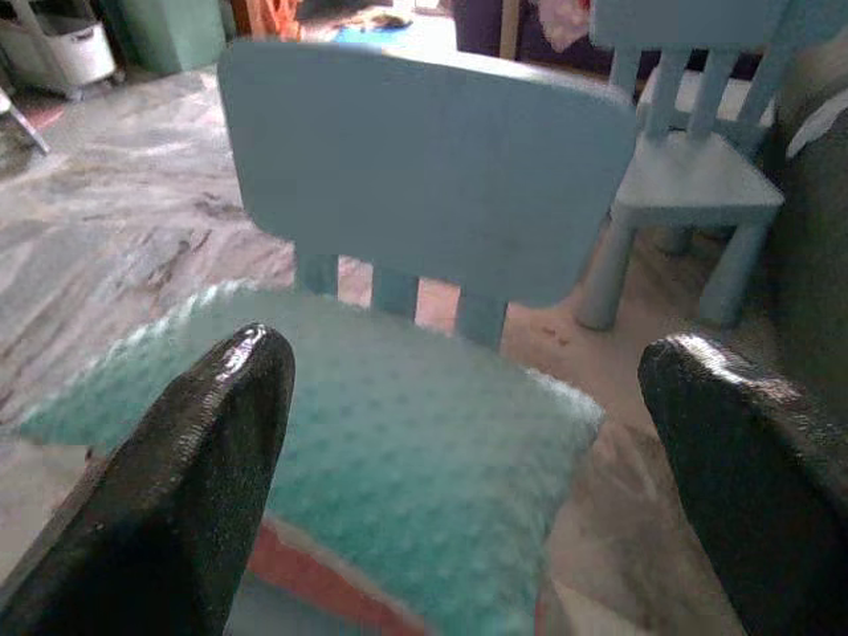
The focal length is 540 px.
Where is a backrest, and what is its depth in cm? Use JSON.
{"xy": [469, 171], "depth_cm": 45.5}
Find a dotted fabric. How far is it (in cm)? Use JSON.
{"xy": [431, 451], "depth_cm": 36.3}
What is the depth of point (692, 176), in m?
1.05
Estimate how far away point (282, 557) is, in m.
0.40
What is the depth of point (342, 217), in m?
0.53
